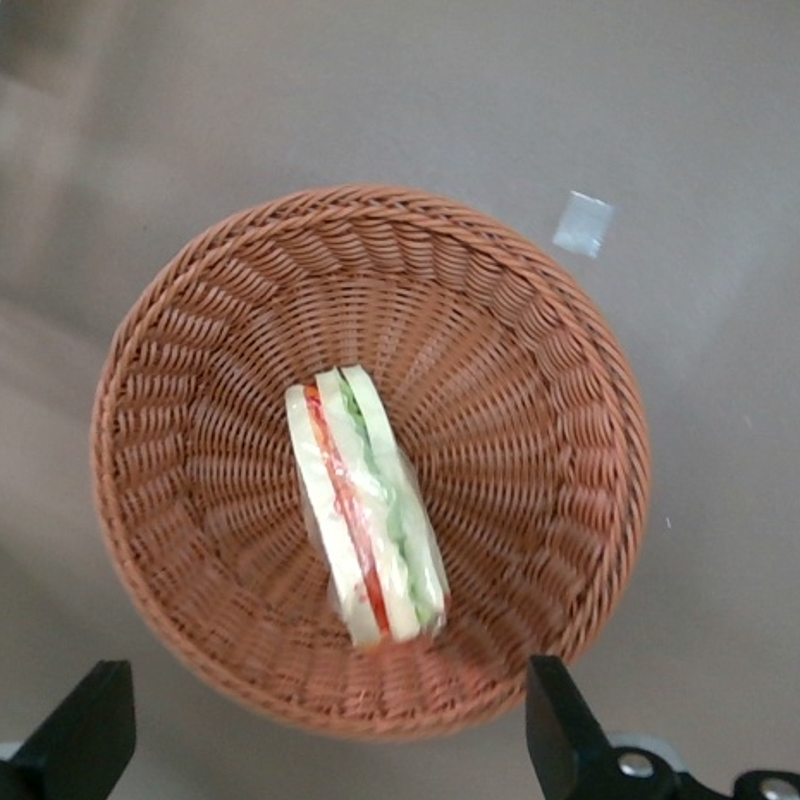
To put the basket at pixel (207,394) where the sandwich is, should it go right or left in the photo? -> right
Is the basket at pixel (207,394) too wide relative to a 20 in gripper opening? -> nope
